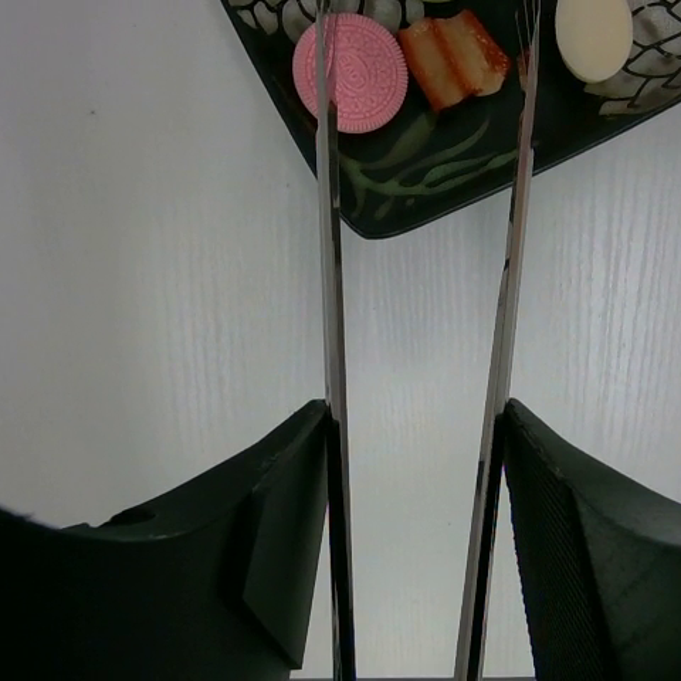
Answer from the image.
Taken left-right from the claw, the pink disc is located 0.017 meters to the left.
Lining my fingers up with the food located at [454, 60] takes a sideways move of 0.015 meters to the right.
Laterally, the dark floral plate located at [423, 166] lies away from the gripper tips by 0.003 meters to the right.
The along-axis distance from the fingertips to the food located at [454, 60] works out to 0.137 meters.
